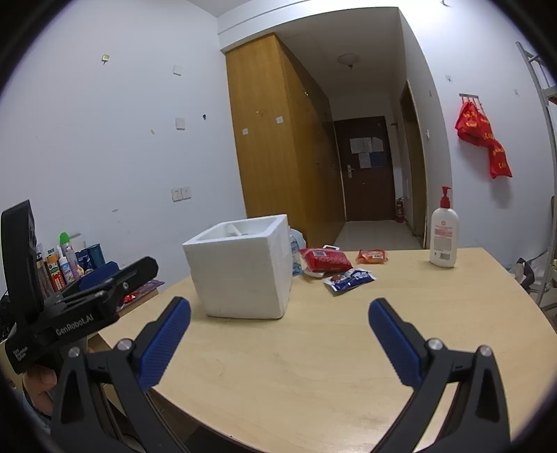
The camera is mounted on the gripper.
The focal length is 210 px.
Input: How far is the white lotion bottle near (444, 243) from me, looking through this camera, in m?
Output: 0.401 metres
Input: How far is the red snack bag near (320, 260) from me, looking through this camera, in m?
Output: 0.491 metres
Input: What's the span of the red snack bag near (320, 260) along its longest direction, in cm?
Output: 11.0 centimetres
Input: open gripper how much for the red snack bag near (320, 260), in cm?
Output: 5.8 centimetres
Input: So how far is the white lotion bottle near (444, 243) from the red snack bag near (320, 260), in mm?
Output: 317 millimetres
